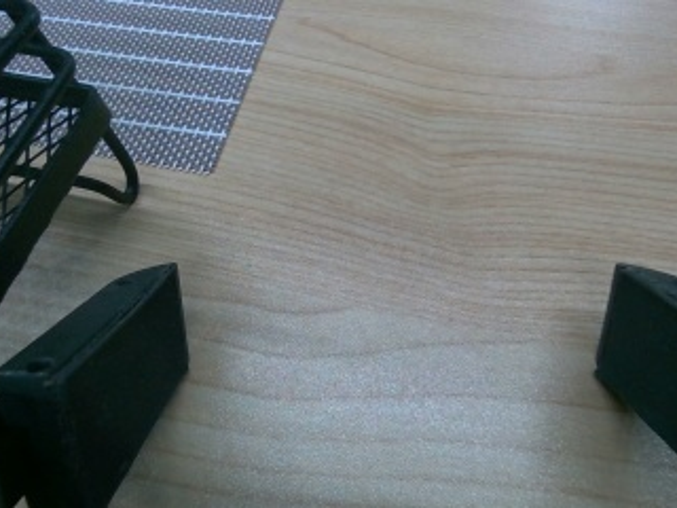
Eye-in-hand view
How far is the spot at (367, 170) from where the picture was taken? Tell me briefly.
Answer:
The spot at (367, 170) sits about 0.124 m away.
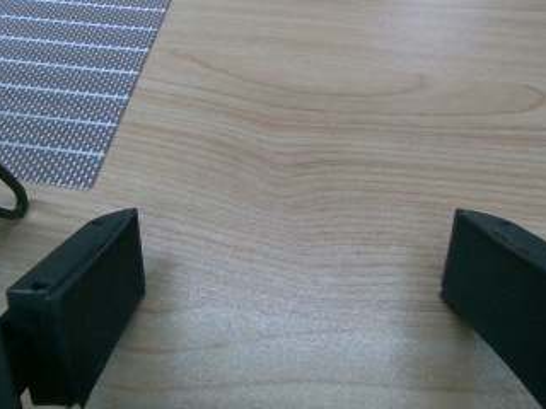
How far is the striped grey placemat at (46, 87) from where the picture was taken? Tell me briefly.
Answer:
The striped grey placemat at (46, 87) sits about 0.135 m away.
